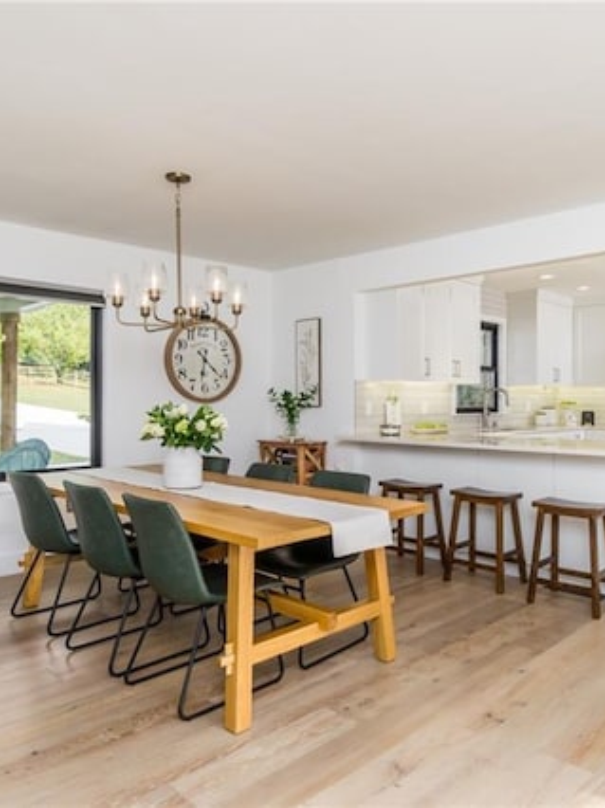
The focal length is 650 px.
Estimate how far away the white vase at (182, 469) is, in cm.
350.4
